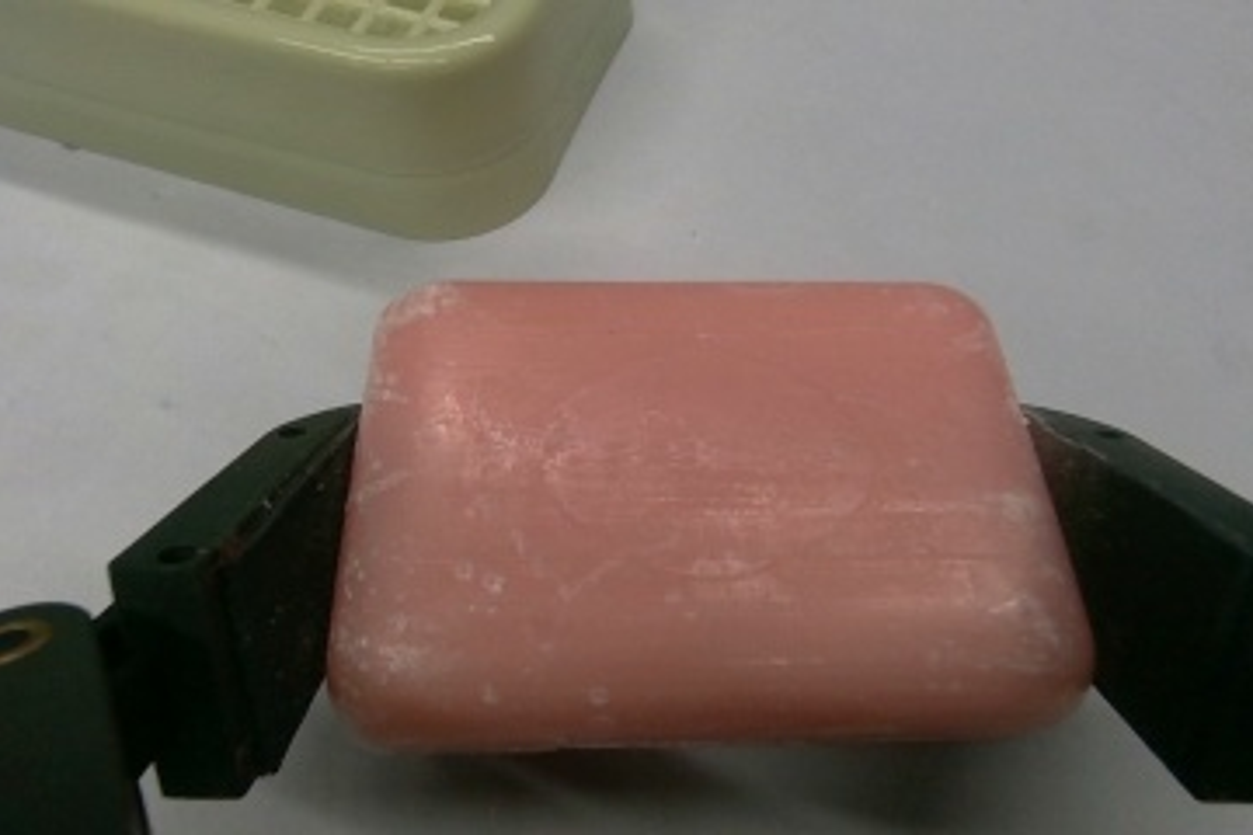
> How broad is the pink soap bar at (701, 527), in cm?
4.4 centimeters
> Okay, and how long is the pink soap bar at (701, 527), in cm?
6.5 centimeters
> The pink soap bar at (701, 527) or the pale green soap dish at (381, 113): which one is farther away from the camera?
the pale green soap dish
